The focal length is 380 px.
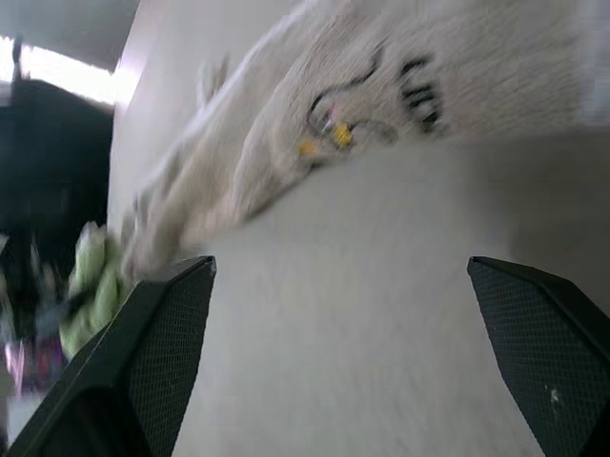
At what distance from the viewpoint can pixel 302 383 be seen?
0.575ft

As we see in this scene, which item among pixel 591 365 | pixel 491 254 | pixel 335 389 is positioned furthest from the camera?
pixel 335 389

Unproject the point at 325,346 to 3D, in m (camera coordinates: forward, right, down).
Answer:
(0.164, 0.011, 0.052)

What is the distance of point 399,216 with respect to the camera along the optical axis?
133 millimetres

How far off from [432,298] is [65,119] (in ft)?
3.158

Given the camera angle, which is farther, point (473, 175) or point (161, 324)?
point (473, 175)

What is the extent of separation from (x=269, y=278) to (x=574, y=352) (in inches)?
5.84

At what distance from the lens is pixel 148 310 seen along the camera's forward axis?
0.216 ft

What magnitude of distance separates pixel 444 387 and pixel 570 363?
6.1 centimetres

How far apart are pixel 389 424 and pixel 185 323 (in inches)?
3.71

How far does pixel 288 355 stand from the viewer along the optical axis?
18.5cm

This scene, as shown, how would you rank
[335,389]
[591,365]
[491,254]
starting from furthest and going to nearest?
[335,389], [491,254], [591,365]

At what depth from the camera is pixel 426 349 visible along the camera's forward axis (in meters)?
0.124

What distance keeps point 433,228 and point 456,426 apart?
61 millimetres

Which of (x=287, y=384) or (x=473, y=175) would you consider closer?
(x=473, y=175)

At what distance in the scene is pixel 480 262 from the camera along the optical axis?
9.4 centimetres

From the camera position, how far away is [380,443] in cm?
13.7

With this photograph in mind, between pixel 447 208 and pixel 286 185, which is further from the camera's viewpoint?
pixel 286 185

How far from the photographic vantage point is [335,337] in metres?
0.160

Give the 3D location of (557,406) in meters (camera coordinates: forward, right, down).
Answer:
(0.067, 0.046, 0.032)

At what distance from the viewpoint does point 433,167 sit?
12.0cm

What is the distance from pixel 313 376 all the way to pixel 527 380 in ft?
0.354

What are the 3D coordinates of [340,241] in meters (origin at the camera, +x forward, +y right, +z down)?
(0.157, 0.017, 0.006)
